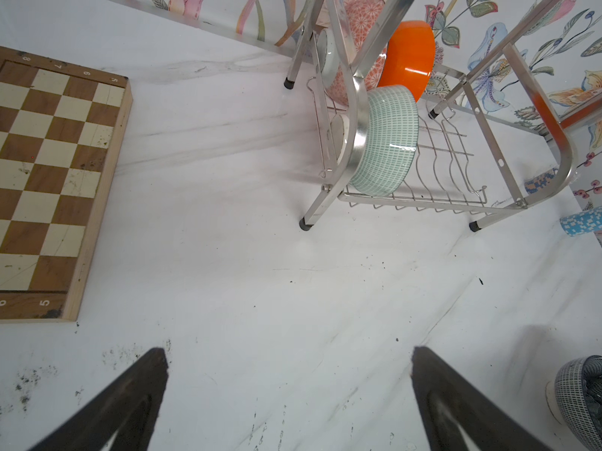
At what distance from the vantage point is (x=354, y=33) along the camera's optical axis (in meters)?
0.27

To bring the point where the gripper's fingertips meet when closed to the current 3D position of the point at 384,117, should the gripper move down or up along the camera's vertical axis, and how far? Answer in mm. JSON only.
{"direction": "up", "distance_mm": 144}

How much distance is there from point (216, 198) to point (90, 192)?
0.12 metres

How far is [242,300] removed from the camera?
263mm

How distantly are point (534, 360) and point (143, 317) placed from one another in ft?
1.68

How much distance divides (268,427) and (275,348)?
0.199ft

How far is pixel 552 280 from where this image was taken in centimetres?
46.5

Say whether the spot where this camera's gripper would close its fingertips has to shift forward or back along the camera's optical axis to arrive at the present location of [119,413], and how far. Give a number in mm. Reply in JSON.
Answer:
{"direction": "back", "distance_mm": 29}

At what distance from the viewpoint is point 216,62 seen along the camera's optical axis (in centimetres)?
36.6

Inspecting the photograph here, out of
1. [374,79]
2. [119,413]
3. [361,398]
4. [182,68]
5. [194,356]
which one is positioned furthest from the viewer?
[182,68]

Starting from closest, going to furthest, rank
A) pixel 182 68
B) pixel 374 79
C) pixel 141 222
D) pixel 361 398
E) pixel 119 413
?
pixel 119 413
pixel 141 222
pixel 361 398
pixel 374 79
pixel 182 68

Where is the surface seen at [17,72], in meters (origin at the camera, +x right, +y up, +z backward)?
(-0.276, 0.139, -0.230)

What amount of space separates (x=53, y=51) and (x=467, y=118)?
720 millimetres

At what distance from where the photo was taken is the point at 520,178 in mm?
555

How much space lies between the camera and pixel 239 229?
0.945 ft

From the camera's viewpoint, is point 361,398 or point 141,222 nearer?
point 141,222

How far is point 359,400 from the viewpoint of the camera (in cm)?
27.1

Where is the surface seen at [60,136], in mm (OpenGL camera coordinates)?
(-227, 78, -226)

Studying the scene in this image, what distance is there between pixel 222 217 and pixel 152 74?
20.8 centimetres

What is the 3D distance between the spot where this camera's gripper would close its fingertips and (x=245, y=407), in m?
0.18

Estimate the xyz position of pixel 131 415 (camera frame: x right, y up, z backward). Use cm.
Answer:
(-5.0, -5.2, -7.4)

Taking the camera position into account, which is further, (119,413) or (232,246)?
(232,246)

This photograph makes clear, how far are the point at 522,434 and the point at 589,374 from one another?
0.42m

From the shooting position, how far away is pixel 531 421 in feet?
1.12

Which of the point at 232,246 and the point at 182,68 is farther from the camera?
the point at 182,68

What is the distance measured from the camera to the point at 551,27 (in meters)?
0.49

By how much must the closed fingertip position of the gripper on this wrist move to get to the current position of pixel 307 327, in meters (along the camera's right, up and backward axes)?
(0.010, -0.055, -0.181)
